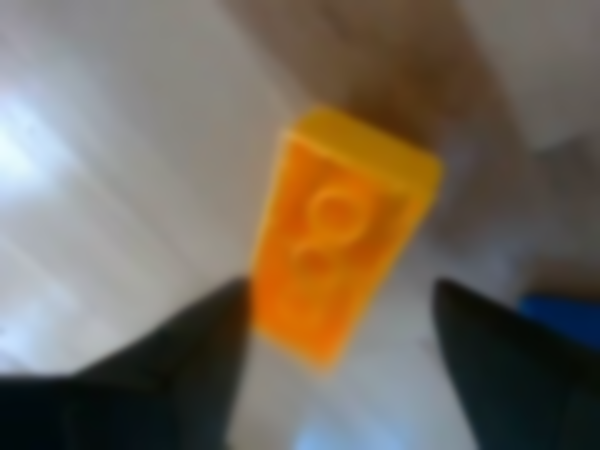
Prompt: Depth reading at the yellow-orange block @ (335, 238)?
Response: around 8.9cm

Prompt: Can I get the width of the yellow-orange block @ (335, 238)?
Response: around 3.1cm

